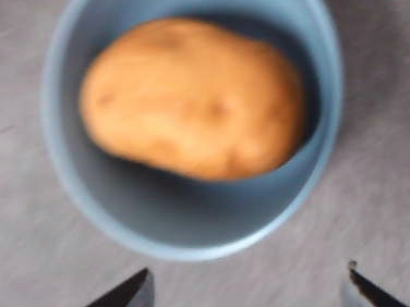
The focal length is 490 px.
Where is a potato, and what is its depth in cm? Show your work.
Position in the image: (191, 99)
Opposite edges: (88, 67), (303, 131)
Span in the image = √((303 − 88)² + (131 − 67)²) = 224 px
Actual span ≈ 8.7 cm
Depth = focal length × actual span / span in the image = 490 × 8.7 / 224 = 19.0 cm
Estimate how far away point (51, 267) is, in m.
0.273
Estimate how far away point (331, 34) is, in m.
0.165
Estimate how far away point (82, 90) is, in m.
0.202
